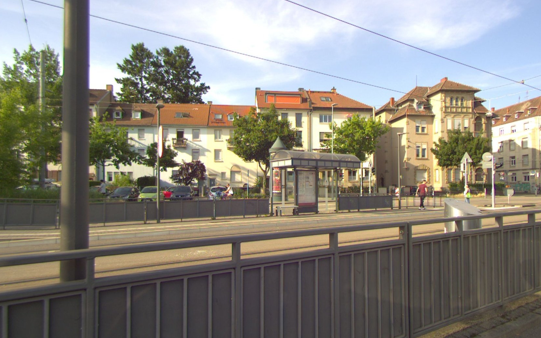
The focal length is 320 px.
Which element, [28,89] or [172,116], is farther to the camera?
[172,116]

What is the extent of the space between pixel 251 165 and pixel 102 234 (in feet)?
130

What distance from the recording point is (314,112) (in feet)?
164

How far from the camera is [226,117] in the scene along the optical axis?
49.5 meters

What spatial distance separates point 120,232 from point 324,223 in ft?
23.7

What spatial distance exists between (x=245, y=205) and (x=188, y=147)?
35.1 metres

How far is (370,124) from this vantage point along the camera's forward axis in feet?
123

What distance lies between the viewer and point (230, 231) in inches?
412

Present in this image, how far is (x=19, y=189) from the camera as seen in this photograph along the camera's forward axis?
19.1 meters

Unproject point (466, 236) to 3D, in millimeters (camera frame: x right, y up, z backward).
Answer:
(4415, -1466, -7176)

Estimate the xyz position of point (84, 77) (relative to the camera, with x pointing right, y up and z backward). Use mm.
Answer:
(-864, 410, -1501)

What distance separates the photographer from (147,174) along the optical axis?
4212 cm

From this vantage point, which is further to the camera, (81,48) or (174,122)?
(174,122)

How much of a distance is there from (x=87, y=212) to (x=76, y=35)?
38.6 feet

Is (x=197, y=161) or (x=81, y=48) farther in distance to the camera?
(x=197, y=161)

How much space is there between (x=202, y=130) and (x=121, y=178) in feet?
42.5

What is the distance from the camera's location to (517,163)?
215 feet

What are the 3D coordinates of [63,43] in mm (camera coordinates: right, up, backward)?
(-865, 503, -1356)

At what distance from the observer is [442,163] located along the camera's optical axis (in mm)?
44401

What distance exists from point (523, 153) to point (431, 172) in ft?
92.0

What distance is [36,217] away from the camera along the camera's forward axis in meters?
10.8

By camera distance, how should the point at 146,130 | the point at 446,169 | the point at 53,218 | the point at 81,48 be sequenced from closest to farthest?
the point at 81,48
the point at 53,218
the point at 146,130
the point at 446,169

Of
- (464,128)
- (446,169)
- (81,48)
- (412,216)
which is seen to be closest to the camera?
(81,48)
